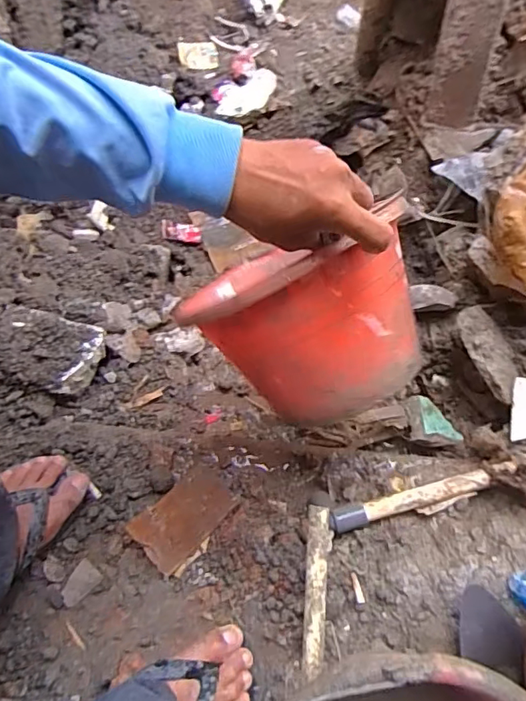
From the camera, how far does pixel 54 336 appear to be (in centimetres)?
73.0

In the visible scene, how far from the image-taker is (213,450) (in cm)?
68.8

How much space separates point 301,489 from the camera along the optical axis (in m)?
0.66

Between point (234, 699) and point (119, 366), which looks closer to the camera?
point (234, 699)

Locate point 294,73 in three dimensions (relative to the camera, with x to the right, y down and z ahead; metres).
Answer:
(0.080, -0.701, 1.316)

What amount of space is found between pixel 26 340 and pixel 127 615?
380 mm

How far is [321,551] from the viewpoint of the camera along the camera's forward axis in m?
0.54

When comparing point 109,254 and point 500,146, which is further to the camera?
point 109,254

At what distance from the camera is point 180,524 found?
2.061ft

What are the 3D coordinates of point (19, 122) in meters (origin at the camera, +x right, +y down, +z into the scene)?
(-0.145, -0.136, 0.310)

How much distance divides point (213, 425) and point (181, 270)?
0.37 meters

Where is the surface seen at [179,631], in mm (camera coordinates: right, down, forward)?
(-92, 310, 572)

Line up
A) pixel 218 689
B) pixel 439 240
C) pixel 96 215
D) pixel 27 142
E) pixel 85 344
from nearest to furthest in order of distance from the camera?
pixel 27 142, pixel 218 689, pixel 85 344, pixel 439 240, pixel 96 215

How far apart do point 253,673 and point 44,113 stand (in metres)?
0.54

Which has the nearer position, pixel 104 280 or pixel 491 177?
pixel 491 177

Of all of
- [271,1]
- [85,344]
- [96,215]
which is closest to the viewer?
[85,344]

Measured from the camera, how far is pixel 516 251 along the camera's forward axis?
24.81 inches

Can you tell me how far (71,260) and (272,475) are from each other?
510mm

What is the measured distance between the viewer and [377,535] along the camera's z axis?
1.969 feet

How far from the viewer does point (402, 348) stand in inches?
18.91

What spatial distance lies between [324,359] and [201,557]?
1.032ft

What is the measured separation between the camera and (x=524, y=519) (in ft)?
1.92

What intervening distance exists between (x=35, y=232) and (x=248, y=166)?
0.69 meters
